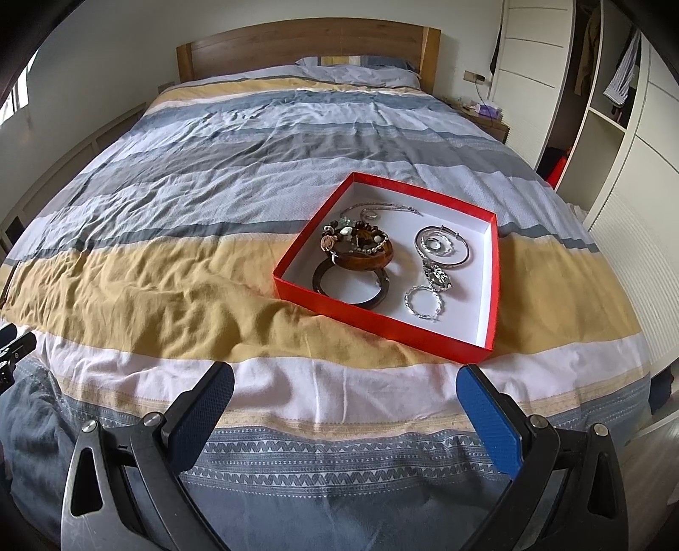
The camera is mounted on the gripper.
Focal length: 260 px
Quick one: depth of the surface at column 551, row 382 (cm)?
18.1 centimeters
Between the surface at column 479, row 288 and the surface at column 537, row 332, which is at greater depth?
the surface at column 479, row 288
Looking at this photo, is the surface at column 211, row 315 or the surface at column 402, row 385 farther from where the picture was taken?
the surface at column 211, row 315
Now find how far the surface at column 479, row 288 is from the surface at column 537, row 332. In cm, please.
8.3 centimeters
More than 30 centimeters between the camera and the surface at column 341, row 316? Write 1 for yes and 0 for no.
0
